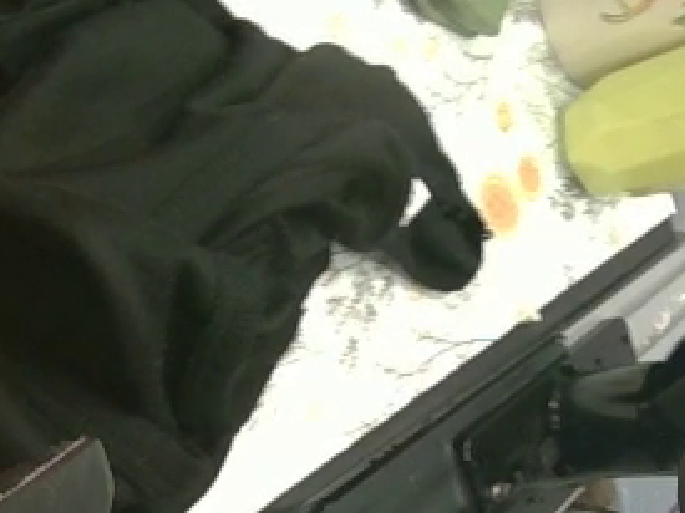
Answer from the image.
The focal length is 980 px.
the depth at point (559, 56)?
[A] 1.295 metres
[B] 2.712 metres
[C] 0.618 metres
[C] 0.618 metres
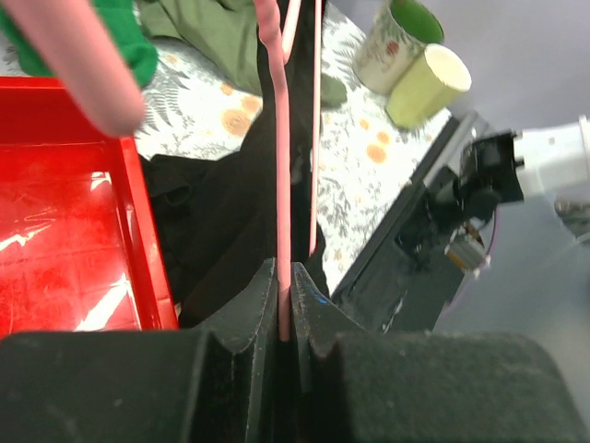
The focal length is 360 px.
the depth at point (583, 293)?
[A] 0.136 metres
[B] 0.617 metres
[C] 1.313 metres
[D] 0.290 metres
[B] 0.617 metres
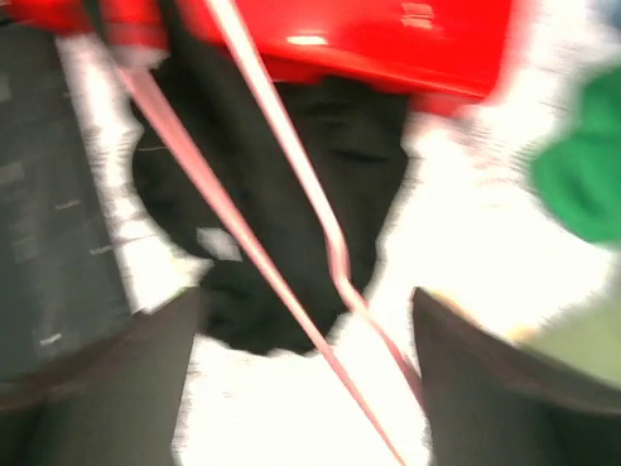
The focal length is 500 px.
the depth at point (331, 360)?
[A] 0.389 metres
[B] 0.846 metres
[A] 0.389 metres
